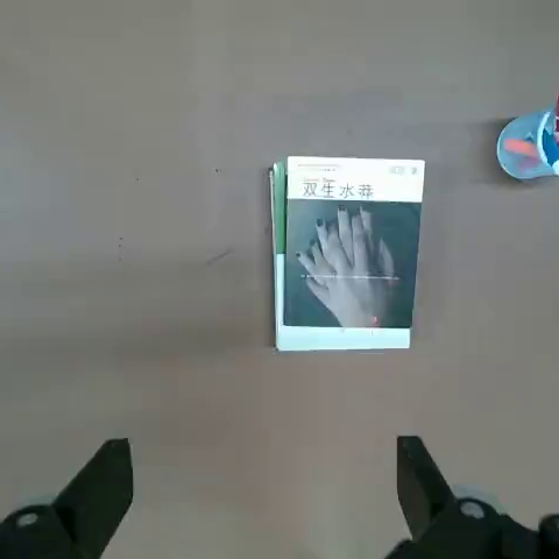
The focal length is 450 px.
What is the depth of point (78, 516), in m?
0.107
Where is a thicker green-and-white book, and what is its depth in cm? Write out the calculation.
Position in the image: (278, 262)
Edge pixels: (347, 157), (347, 349)
Size in pixels = 349 - 157 = 192 px
True size ≈ 24.5 cm
Distance = focal length · true size / size in pixels = 450 · 24.5 / 192 = 57.4 cm
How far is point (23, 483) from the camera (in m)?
0.649
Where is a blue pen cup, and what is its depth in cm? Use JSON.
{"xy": [556, 142], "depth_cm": 53.2}
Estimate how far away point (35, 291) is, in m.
0.606
